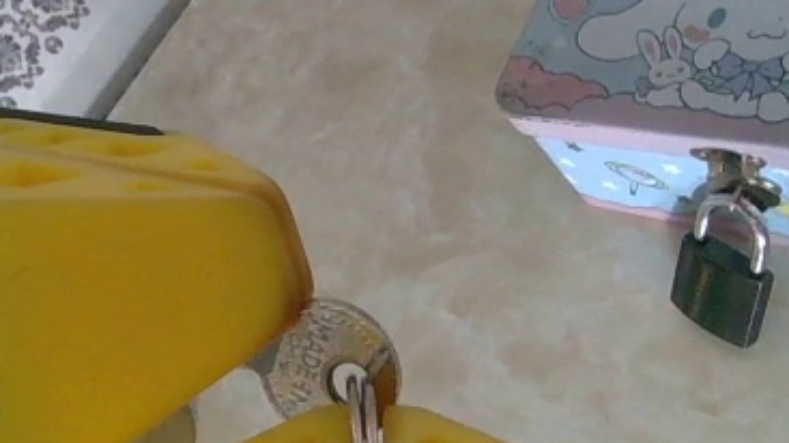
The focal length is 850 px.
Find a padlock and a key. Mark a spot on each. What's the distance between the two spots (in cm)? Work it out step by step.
Padlock: at (721, 289), depth ≈ 27.9 cm
Key: at (304, 364), depth ≈ 9.6 cm
Difference in the image plane ≈ 12.9 cm
Depth difference = 27.9 - 9.6 = 18.3 cm
Straight-line distance = √(difference in the image plane² + depth difference²) = √(12.9² + 18.3²) = 22.4 cm
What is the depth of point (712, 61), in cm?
26.7
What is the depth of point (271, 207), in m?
0.093
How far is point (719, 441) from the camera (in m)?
0.275
